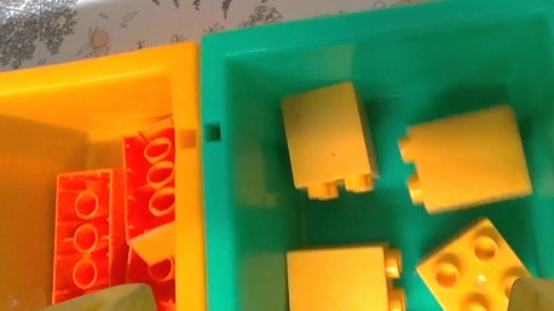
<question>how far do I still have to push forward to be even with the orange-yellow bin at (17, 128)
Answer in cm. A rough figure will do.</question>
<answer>Close to 12cm.</answer>
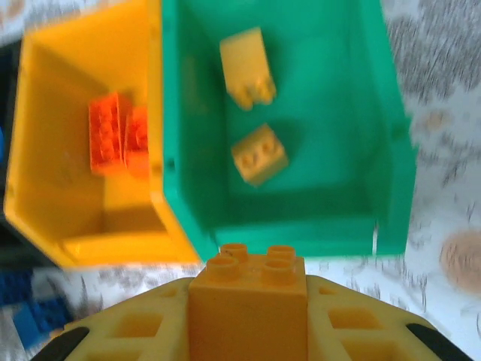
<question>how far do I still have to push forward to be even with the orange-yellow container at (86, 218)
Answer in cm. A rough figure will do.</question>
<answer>Close to 14cm.</answer>
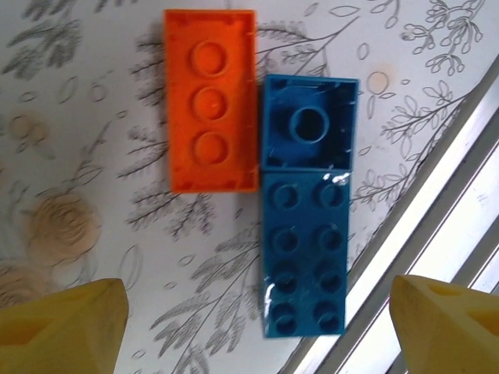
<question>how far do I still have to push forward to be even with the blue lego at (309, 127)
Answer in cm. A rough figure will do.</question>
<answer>Close to 4cm.</answer>
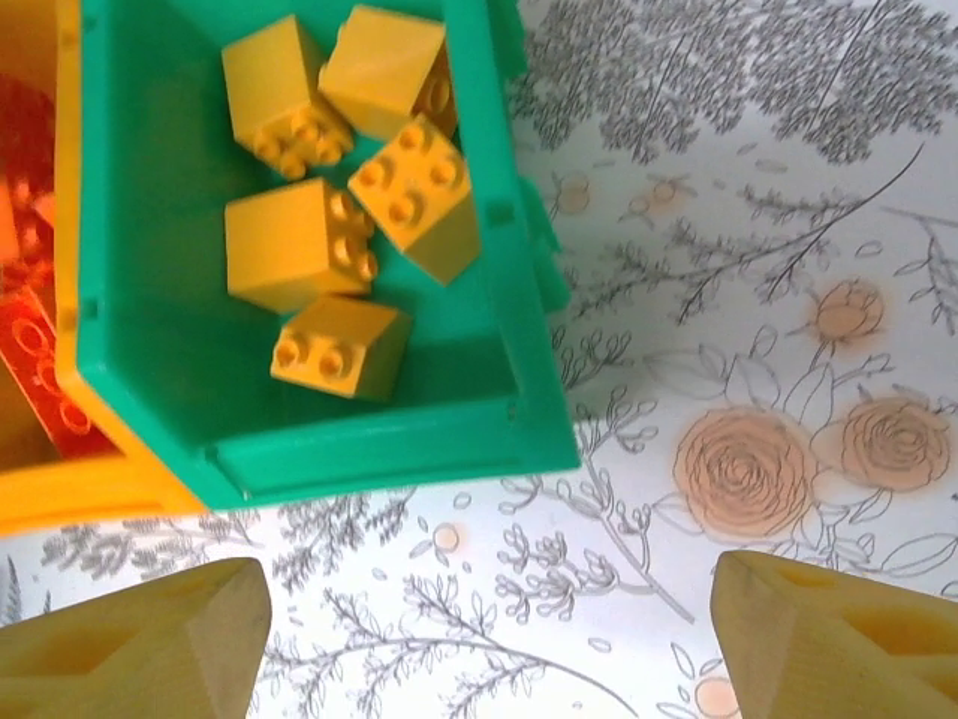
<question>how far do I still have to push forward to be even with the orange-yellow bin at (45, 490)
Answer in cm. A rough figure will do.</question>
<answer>Close to 9cm.</answer>
